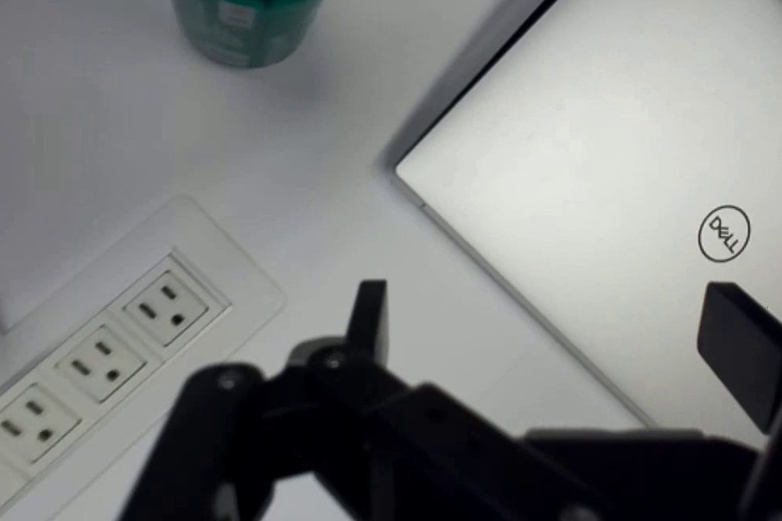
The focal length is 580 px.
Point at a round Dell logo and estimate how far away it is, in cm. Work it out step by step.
Location: (723, 234)
Edge pixels: (724, 205), (724, 262)
Size in the image = 262 − 205 = 57 px
Physical size ≈ 3.7 cm
Depth = focal length × physical size ÷ size in the image = 580 × 3.7 ÷ 57 = 37.6 cm
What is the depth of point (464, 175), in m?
0.312
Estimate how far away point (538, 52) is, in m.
0.320
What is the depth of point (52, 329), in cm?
26.9
